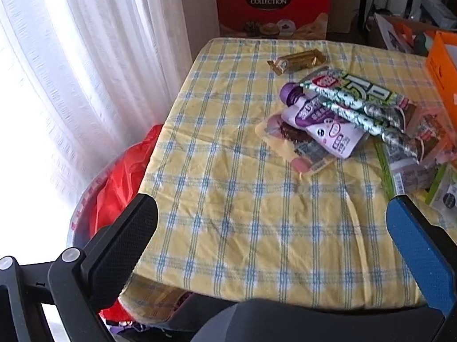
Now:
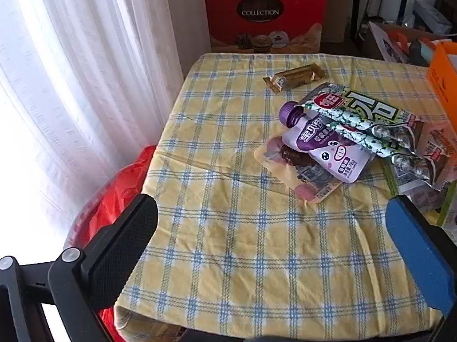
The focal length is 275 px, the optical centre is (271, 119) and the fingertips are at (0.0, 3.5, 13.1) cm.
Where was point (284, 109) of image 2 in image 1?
[284, 88]
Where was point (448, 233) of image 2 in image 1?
[436, 211]
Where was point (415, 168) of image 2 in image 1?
[403, 145]
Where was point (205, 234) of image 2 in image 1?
[206, 200]
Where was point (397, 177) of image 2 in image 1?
[388, 155]
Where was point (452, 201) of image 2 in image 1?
[442, 181]
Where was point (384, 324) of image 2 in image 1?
[370, 295]
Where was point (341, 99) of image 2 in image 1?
[338, 80]
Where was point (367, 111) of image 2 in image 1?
[362, 92]
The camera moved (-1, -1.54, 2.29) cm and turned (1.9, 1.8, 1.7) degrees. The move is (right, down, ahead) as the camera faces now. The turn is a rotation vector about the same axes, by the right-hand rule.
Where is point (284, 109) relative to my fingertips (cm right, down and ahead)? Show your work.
Same point in image 1: (284, 88)
Lens distortion: small
Corrected for the turn = (284, 88) rotated by (-1.9, -1.8, -1.7) degrees = (275, 97)
Shift in y = 97 − 109 = -12 px
Pixels from centre = 97 − 119 = -22 px
Depth = (focal length × move down − pixels from centre × move ahead) ÷ shift = (275 × (-1.54) − (-22) × 2.29) ÷ (-12) = (-423.5 − (-50.38)) ÷ (-12) = -373.12 ÷ (-12) = 31.1 cm
Right of the camera = (x − centre x) × depth ÷ focal length = (284 − 271) × 31.1 ÷ 275 = 1.5 cm
Down from the camera = (y − centre y) × depth ÷ focal length = (109 − 119) × 31.1 ÷ 275 = -1.1 cm
Offset = (right, down, depth) − fingertips = (1.5, -1.1, 31.1) − (0.0, 3.5, 13.1) = (1.5, -4.6, 18.0) cm
Between the fingers? no
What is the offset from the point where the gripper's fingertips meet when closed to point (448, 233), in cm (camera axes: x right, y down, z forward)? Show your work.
Same point in image 1: (436, 211)
Lens distortion: too large to triangulate
Depth by eye ≈ 21.5 cm
Right of the camera ≈ 17.7 cm
Down from the camera ≈ 11.4 cm
Offset = (right, down, depth) − fingertips = (17.7, 11.4, 21.5) − (0.0, 3.5, 13.1) = (17.7, 7.9, 8.4) cm
Between the fingers? no
